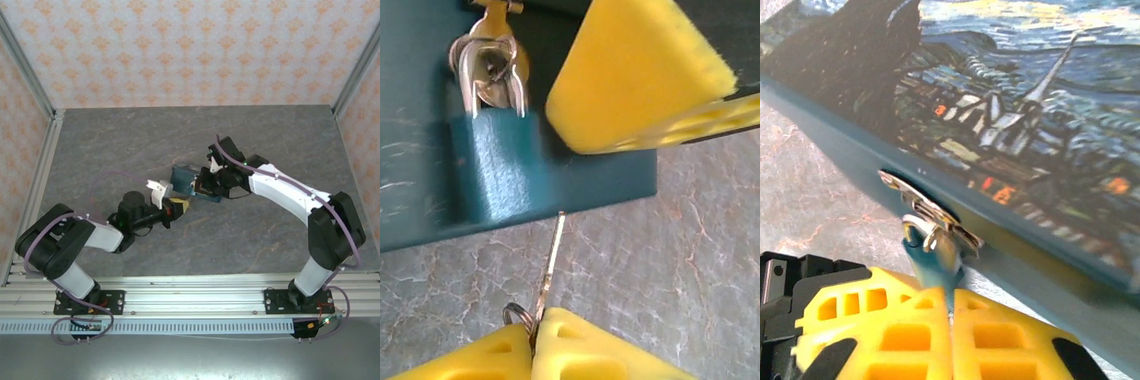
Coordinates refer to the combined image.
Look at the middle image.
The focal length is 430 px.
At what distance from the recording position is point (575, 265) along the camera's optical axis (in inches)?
9.92

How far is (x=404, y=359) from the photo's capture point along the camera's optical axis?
165 mm

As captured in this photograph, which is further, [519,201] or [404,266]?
[404,266]

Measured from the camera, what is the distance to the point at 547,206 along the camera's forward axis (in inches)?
4.01

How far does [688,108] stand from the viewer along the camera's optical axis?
0.266ft

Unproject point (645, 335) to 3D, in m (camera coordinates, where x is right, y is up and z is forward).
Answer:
(0.041, -0.081, 0.247)

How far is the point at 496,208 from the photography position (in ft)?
0.302

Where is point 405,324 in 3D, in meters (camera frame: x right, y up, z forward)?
(-0.068, -0.056, 0.174)

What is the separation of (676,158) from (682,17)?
35.0 cm

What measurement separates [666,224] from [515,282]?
15.4 centimetres

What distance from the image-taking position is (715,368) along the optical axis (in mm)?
261

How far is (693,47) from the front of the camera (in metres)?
0.078

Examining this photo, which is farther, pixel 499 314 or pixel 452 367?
pixel 499 314

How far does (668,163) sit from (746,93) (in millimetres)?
330

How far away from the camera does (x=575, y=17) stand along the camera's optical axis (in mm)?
115

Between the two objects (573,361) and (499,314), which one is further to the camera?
(499,314)

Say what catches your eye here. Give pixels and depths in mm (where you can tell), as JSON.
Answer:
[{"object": "thin silver key", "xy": [554, 253]}, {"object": "small teal-faced metal padlock", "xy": [496, 149], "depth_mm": 94}]

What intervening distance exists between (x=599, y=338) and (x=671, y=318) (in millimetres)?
204
